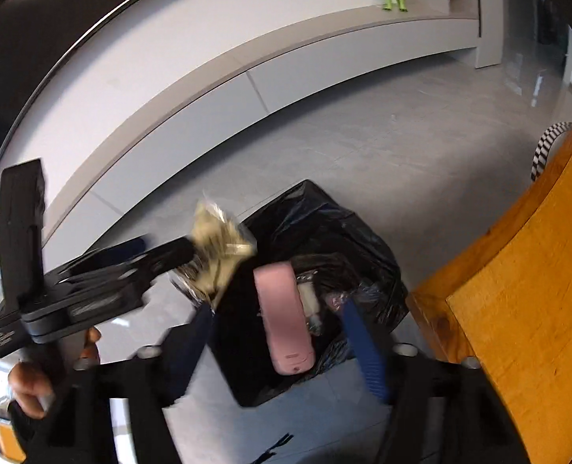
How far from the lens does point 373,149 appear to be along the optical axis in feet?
2.47

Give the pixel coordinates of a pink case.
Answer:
[284,320]

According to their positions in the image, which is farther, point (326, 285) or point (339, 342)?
point (326, 285)

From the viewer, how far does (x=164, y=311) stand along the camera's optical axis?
2.422 ft

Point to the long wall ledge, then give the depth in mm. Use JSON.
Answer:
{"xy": [238, 75], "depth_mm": 582}

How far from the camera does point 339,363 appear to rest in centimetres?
30.9

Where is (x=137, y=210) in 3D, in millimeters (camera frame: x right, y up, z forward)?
(-718, 113, 1022)

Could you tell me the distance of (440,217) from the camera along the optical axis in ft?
1.90

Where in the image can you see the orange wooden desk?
[515, 292]

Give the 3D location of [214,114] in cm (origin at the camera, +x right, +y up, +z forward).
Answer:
(-21.2, 35.9, 65.3)

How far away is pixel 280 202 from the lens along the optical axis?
0.49 m

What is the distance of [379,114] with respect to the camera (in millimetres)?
821

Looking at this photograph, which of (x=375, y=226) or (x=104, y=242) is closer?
(x=375, y=226)

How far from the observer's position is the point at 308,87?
0.70 m

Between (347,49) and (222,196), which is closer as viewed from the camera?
(347,49)

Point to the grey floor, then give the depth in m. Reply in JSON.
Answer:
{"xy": [377, 134], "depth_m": 0.778}

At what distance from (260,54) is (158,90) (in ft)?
1.41

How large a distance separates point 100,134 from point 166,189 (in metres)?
0.41

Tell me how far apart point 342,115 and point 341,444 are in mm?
1075

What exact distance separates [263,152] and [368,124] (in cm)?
41.7

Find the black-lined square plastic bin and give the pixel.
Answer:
(357,253)

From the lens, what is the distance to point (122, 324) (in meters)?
0.78
